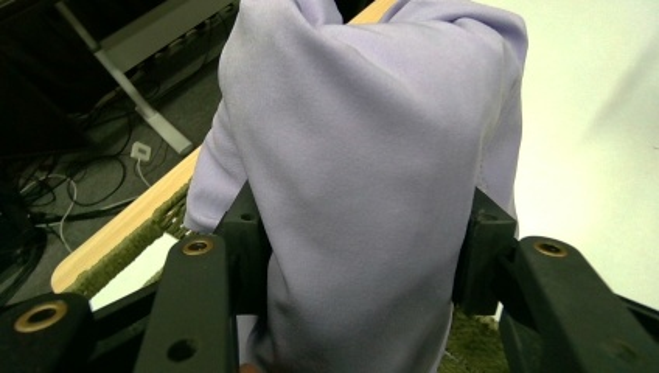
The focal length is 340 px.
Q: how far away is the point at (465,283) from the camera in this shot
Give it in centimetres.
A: 7.9
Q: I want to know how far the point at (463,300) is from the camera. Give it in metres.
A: 0.081
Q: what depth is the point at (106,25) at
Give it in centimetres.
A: 140.6
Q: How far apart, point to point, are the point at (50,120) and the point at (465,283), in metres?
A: 1.676
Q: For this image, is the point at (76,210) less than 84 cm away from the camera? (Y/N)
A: N
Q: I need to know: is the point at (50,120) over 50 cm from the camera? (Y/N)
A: Y
